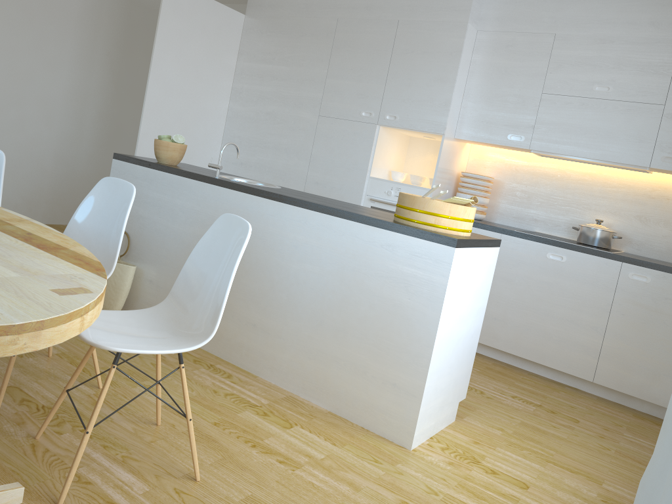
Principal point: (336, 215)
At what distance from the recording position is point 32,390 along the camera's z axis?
2.39 meters

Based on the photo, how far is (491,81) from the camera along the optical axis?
4.46 metres

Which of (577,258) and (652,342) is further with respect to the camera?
(577,258)

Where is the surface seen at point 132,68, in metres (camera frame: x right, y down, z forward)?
(-2.20, -1.58, 6.27)

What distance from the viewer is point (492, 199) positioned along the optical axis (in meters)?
4.81

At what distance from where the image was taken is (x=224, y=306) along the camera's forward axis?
193 centimetres

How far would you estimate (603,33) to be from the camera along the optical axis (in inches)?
159

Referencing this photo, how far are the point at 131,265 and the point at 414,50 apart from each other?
106 inches

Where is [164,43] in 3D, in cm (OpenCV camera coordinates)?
(-146, -146, 493)

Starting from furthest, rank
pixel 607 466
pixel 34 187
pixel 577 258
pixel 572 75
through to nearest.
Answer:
pixel 34 187 > pixel 572 75 > pixel 577 258 > pixel 607 466

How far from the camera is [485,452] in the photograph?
267cm

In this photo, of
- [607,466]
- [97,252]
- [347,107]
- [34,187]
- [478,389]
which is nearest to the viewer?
[97,252]

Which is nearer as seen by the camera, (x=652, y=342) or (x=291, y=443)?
(x=291, y=443)

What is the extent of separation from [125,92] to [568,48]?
14.7ft

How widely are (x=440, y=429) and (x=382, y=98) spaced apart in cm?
278

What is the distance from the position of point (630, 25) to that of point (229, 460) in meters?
3.71

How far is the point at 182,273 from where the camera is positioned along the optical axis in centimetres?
223

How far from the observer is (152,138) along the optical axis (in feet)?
16.5

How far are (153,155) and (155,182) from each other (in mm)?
1672

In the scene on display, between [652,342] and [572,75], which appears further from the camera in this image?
[572,75]

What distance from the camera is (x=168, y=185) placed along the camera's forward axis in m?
3.46

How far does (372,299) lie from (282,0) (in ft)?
12.0

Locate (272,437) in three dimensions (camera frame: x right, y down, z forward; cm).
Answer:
(-26, 92, 240)
